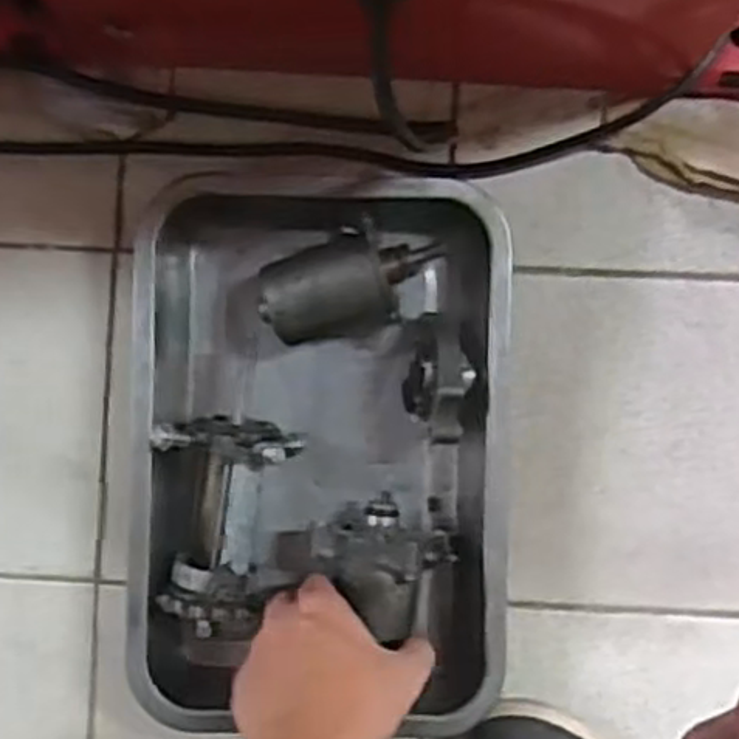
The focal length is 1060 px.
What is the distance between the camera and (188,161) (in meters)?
0.658

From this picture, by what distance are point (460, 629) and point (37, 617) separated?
25.9 centimetres

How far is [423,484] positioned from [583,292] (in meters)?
0.150

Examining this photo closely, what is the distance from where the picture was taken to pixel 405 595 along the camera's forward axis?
0.584 metres

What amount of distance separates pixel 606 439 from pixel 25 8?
430mm

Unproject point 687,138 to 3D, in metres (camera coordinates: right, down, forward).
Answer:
(0.191, -0.139, 0.640)

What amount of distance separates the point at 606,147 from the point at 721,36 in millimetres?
88

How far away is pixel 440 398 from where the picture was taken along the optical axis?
57.8 cm

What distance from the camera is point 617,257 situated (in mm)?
635

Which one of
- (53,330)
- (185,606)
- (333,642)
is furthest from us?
(53,330)

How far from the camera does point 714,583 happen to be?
0.627 m

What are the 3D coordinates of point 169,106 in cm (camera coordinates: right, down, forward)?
(-12.3, -16.3, 65.2)

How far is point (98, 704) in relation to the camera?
641 millimetres

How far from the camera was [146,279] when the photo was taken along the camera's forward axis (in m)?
0.598

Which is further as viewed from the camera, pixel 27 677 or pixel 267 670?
pixel 27 677

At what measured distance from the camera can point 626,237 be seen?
0.635 meters

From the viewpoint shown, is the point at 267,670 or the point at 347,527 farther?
the point at 347,527

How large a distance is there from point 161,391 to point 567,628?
283 mm

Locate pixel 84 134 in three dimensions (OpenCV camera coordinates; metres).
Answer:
(-0.176, -0.145, 0.651)

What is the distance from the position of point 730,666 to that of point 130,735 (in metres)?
0.363

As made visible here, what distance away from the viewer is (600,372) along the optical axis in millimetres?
636

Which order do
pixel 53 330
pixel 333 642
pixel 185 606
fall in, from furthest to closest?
pixel 53 330, pixel 185 606, pixel 333 642

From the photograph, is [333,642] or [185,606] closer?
[333,642]
